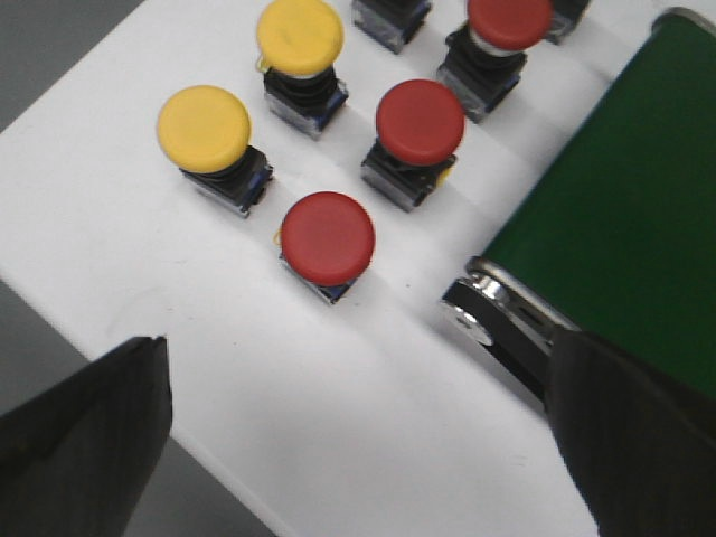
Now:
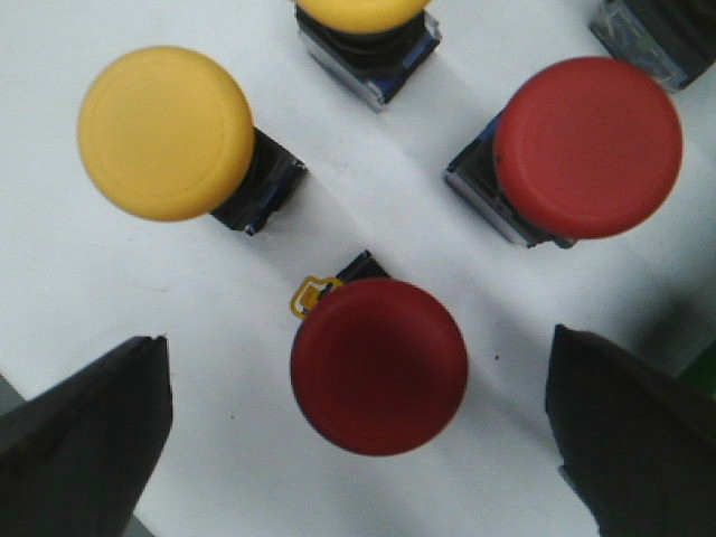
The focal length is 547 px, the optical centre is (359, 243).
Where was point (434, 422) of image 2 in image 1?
[358, 261]
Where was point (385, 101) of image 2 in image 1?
[320, 129]
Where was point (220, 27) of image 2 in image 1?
hidden
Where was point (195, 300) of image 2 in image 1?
[204, 267]
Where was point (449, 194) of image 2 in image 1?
[366, 187]
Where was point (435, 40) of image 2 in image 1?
[345, 95]
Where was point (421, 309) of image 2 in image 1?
[346, 203]
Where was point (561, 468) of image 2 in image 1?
[455, 351]
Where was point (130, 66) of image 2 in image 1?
[185, 96]
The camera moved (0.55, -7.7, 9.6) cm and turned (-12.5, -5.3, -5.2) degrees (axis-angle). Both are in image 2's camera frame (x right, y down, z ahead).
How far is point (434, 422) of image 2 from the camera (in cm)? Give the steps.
In image 1: (358, 261)
Lens distortion: small
With the camera's turn undone = (358, 261) rotated by (12.5, 5.3, 5.2) degrees = (413, 143)
Shift in y = 143 − 422 = -279 px
Pixels from centre = 143 − 243 = -100 px
Depth = (focal length × move down − pixels from centre × move ahead) ÷ shift = (547 × (-7.7) − (-100) × 9.6) ÷ (-279) = (-4211.9 − (-960)) ÷ (-279) = -3251.9 ÷ (-279) = 11.7 cm
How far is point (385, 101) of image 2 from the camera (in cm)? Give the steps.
In image 1: (320, 129)
Lens distortion: small
With the camera's turn undone = (320, 129) rotated by (12.5, 5.3, 5.2) degrees = (387, -4)
Shift in y = -4 − 101 = -105 px
Pixels from centre = -4 − 243 = -247 px
Depth = (focal length × move down − pixels from centre × move ahead) ÷ shift = (547 × (-7.7) − (-247) × 9.6) ÷ (-105) = (-4211.9 − (-2371.2)) ÷ (-105) = -1840.7 ÷ (-105) = 17.5 cm
